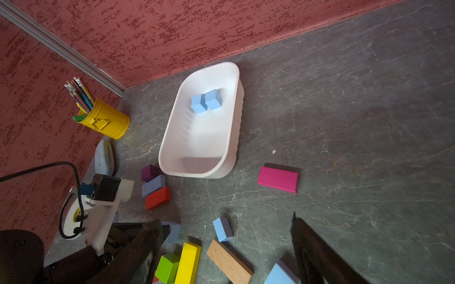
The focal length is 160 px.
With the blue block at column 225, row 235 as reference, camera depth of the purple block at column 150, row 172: farther.
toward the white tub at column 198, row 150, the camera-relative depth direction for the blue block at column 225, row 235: farther
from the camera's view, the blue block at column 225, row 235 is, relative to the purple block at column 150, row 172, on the right.
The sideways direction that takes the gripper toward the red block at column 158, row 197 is left.
